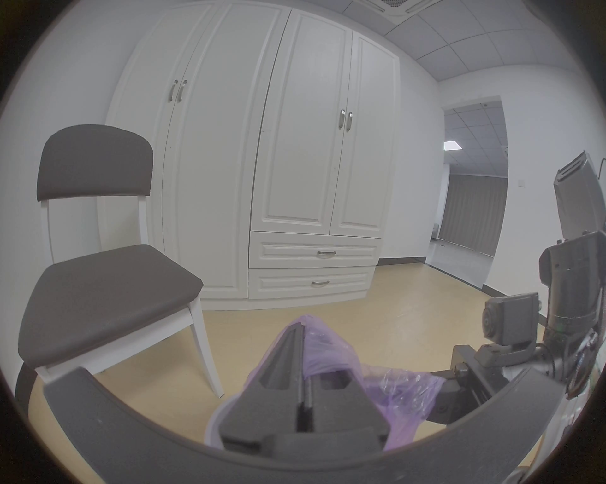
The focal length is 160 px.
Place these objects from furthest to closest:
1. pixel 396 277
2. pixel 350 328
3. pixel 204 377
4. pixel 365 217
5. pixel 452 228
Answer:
pixel 452 228 > pixel 396 277 > pixel 365 217 > pixel 350 328 > pixel 204 377

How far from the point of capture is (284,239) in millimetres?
773

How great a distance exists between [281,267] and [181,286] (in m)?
0.576

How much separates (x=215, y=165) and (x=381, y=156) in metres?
0.862

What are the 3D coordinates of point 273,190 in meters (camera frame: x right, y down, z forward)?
(-0.127, -0.231, 0.699)

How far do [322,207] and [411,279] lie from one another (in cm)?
137.4

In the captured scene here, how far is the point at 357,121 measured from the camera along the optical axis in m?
0.712

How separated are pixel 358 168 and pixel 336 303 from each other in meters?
0.819

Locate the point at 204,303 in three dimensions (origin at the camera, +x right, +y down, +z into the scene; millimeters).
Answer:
(-515, 318, 751)

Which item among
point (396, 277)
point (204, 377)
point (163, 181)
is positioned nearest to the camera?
point (204, 377)

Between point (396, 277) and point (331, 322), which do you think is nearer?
point (331, 322)

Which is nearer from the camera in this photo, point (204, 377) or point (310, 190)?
point (204, 377)

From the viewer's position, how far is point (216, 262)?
0.706 metres

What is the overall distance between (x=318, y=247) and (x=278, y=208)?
287mm

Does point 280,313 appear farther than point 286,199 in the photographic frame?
Yes

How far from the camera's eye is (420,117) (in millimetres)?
1423

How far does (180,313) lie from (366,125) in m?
1.080

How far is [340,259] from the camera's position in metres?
0.908

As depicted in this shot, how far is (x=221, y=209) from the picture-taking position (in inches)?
25.56

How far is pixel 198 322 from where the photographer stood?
0.288m

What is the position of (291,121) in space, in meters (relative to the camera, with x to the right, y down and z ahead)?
(-0.048, -0.542, 0.627)

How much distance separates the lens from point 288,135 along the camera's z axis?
64.3cm

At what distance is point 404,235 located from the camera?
1.820 m
